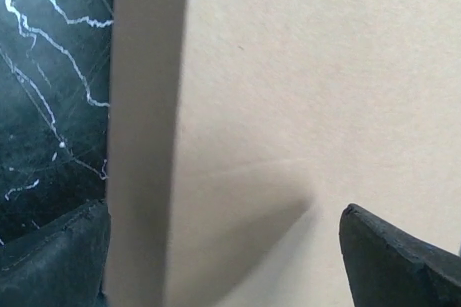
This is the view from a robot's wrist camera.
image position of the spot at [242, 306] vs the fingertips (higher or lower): lower
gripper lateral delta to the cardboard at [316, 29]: 2.8 centimetres to the right
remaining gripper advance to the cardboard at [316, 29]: 3.1 centimetres
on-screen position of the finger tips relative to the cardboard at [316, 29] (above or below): below
